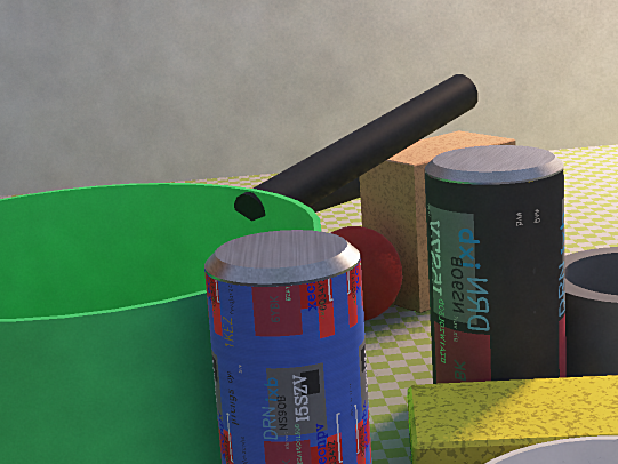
### which one is more distant the pot seen at (78, 373) or the can seen at (496, 264)
the can

### which one is more distant pixel (334, 154) or pixel (423, 212)
pixel (423, 212)

### which one is more distant pixel (590, 109) or pixel (488, 230)
pixel (590, 109)

